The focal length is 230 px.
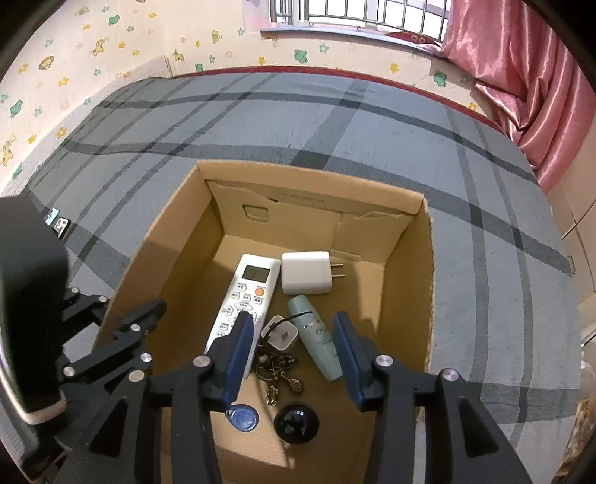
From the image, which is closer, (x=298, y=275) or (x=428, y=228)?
(x=428, y=228)

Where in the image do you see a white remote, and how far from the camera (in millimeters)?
(248, 294), 226 millimeters

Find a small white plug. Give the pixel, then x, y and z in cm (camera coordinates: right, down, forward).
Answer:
(282,333), at (-0.9, 6.5, 19.2)

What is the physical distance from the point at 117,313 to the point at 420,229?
0.800 feet

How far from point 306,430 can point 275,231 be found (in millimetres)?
204

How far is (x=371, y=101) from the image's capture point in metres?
0.493

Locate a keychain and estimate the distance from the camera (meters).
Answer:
[278,372], 0.193 meters

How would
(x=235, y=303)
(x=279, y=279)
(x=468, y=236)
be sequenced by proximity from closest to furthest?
(x=235, y=303)
(x=279, y=279)
(x=468, y=236)

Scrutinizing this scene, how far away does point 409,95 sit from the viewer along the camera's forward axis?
52.5 centimetres

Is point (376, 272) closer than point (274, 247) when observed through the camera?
Yes

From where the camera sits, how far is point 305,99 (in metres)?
0.505

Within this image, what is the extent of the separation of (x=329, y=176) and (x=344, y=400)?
201 millimetres

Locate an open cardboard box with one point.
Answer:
(410, 238)

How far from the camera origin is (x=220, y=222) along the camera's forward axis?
10.34 inches

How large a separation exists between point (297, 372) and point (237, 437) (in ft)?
0.303

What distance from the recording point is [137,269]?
15.0cm

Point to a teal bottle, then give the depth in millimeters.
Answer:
[317,337], 195 millimeters

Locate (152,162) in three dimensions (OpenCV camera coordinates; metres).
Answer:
(-0.312, -0.213, 0.404)

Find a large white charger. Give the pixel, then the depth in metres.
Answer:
(306, 273), 0.227 metres

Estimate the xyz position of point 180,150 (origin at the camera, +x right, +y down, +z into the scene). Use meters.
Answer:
(-0.248, -0.235, 0.417)

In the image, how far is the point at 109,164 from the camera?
0.428 meters

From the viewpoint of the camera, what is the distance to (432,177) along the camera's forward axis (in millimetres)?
341

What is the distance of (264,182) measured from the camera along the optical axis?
0.663ft
